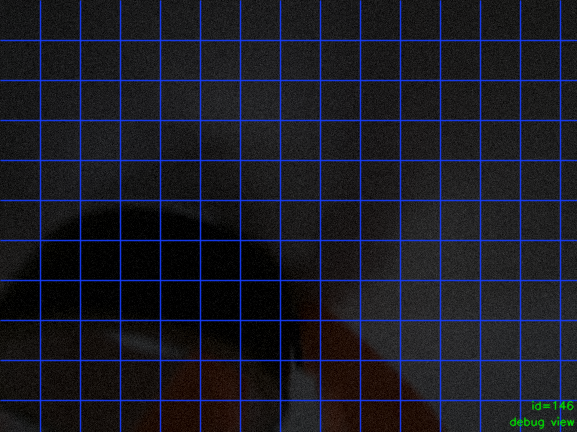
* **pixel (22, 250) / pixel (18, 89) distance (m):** 0.034
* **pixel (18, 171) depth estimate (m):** 0.055
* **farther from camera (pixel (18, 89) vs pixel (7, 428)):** pixel (7, 428)
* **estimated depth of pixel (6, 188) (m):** 0.058
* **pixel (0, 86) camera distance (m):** 0.047
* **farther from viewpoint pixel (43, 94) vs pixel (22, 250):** pixel (22, 250)
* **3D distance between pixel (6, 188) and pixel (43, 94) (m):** 0.020
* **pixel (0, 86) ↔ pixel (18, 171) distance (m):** 0.013
